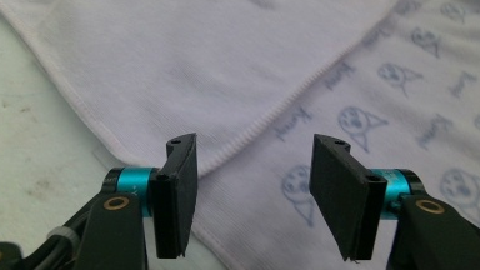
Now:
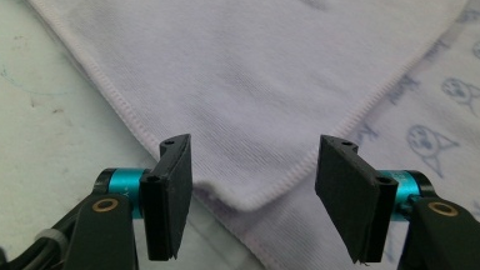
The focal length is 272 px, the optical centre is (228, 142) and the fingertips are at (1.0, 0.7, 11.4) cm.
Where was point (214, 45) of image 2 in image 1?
[165, 46]
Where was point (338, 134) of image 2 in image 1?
[270, 117]
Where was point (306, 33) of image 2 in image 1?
[252, 30]
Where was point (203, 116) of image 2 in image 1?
[149, 108]
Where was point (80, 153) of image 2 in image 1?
[42, 144]
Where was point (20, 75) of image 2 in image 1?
out of view
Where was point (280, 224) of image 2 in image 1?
[210, 197]
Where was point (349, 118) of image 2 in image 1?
[281, 102]
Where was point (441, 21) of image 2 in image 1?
[380, 12]
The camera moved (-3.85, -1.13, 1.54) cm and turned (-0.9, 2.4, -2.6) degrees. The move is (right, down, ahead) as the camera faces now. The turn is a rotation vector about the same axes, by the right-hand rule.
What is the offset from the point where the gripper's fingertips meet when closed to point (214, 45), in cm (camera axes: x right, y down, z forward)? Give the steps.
In image 1: (165, 46)
Lens distortion: small
Corrected for the turn = (165, 46) rotated by (0.9, -2.4, 2.6) degrees = (157, 37)
Parallax in x = 157 - 214 = -57 px
Pixels from centre = 157 - 228 = -71 px
Depth = (focal length × move right - pixels from centre × move ahead) / parallax = (272 × (-3.85) - (-71) × 1.54) / (-57) = (-1047.2 - (-109.34)) / (-57) = -937.86 / (-57) = 16.5 cm
Right of the camera = (x - centre x) × depth / focal length = (214 - 228) × 16.5 / 272 = -0.8 cm
Down from the camera = (y - centre y) × depth / focal length = (45 - 142) × 16.5 / 272 = -5.9 cm
From the fingertips = (right, down, depth) - fingertips = (-0.8, -5.9, 16.5) - (1.0, 0.7, 11.4) = (-1.8, -6.6, 5.1) cm
Would the fingertips close on that exact spot? no
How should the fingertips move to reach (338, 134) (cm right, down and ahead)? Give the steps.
In image 1: (270, 117)
Lens distortion: small
Corrected for the turn = (270, 117) rotated by (0.9, -2.4, 2.6) degrees = (260, 115)
Parallax in x = 260 - 338 = -78 px
Pixels from centre = 260 - 228 = 32 px
Depth = (focal length × move right - pixels from centre × move ahead) / parallax = (272 × (-3.85) - 32 × 1.54) / (-78) = (-1047.2 - 49.28) / (-78) = -1096.48 / (-78) = 14.1 cm
Right of the camera = (x - centre x) × depth / focal length = (338 - 228) × 14.1 / 272 = 5.7 cm
Down from the camera = (y - centre y) × depth / focal length = (134 - 142) × 14.1 / 272 = -0.4 cm
From the fingertips = (right, down, depth) - fingertips = (5.7, -0.4, 14.1) - (1.0, 0.7, 11.4) = (4.7, -1.1, 2.7) cm
Would the fingertips close on that exact spot? no
